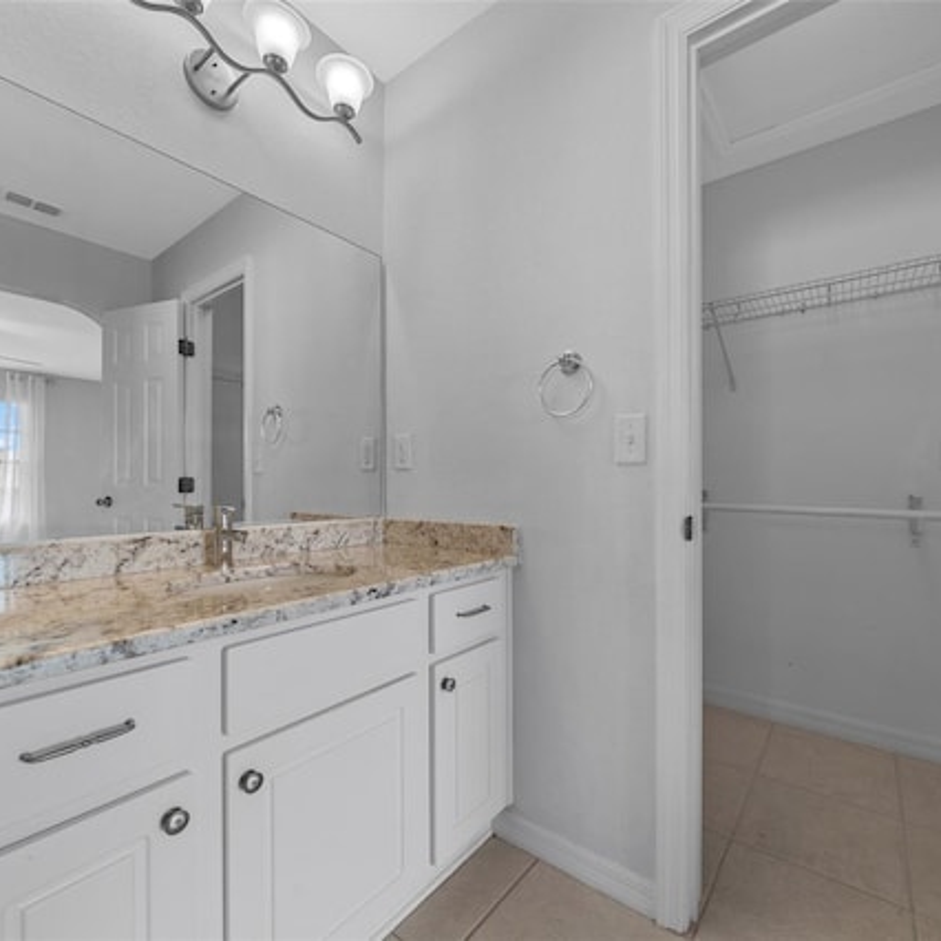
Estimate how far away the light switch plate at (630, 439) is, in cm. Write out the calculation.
Opposite edges: (630, 413), (630, 465)
True size: about 13.1 cm
Size in pixels = 465 - 413 = 52 px
Focal length: about 550 px
Distance from the camera = focal length * true size / size in pixels = 550 * 13.1 / 52 = 138.6 cm
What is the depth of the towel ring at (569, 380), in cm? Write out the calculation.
Opposite edges: (568, 350), (568, 418)
True size: about 18.2 cm
Size in pixels = 418 - 350 = 68 px
Distance from the camera = focal length * true size / size in pixels = 550 * 18.2 / 68 = 147.2 cm
